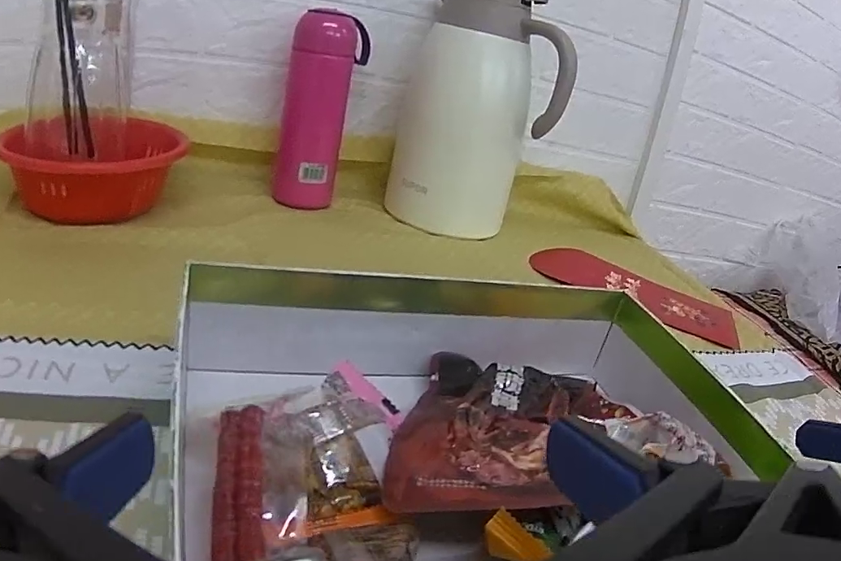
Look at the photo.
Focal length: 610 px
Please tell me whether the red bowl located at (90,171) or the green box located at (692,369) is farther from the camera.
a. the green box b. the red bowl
b. the red bowl
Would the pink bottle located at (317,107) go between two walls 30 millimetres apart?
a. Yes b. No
b. No
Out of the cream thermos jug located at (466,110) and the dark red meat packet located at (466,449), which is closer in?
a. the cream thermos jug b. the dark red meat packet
b. the dark red meat packet
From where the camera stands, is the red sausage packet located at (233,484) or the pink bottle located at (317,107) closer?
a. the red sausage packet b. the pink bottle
a. the red sausage packet
